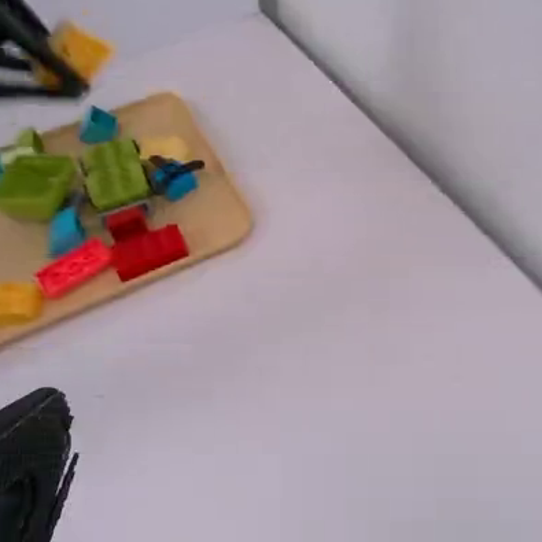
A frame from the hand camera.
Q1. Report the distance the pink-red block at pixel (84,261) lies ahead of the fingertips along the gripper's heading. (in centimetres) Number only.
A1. 34.9

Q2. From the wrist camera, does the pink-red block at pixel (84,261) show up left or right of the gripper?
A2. left

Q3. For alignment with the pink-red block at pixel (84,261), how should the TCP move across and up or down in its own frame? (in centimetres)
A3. left 22.1; down 17.4

